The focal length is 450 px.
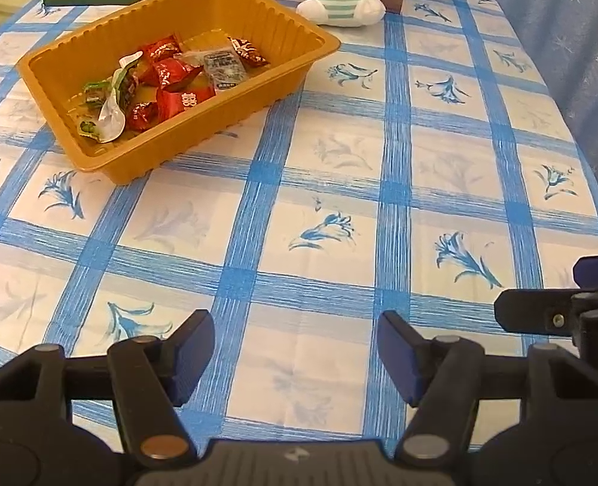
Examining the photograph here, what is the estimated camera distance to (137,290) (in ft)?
1.053

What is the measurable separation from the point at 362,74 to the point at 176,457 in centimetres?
48.7

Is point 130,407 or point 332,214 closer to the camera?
point 130,407

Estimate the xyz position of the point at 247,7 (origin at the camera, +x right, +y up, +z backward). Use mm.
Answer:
(-59, 269, -459)

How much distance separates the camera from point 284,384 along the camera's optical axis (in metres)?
0.290

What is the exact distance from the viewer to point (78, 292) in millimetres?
314

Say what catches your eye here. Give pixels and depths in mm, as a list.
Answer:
- blue-checked tablecloth (337, 203): 379 mm
- orange plastic tray (283, 68): 377 mm

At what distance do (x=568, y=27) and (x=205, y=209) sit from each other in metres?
0.753

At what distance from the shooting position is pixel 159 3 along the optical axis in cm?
44.1

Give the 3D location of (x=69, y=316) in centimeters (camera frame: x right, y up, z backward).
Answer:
(-17.2, -5.8, -30.3)

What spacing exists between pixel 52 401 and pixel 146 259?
27.7cm

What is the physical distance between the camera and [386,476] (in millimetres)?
56

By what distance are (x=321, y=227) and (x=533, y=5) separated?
0.661 m

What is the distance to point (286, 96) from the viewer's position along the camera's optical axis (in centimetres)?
45.2

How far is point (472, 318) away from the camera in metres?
0.324

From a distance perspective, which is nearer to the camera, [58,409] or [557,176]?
[58,409]

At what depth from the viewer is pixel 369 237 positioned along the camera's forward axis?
0.362 meters

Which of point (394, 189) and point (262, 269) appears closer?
point (262, 269)
